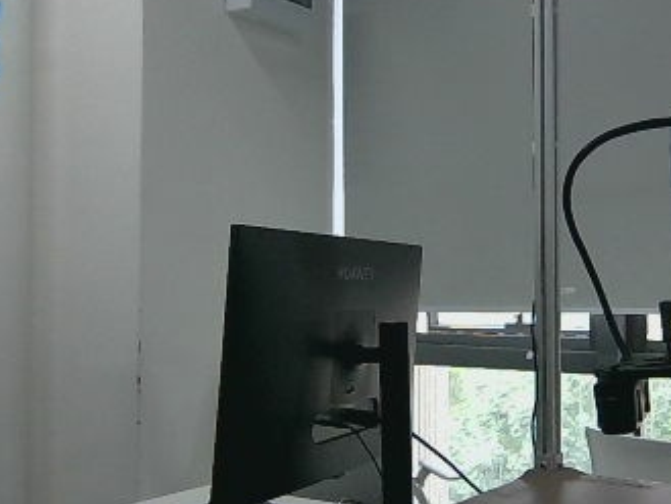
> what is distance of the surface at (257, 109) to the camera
about 281 cm
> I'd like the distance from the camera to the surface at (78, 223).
about 253 cm
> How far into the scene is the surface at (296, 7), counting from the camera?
about 291 cm
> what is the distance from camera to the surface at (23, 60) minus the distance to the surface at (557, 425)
about 120 cm
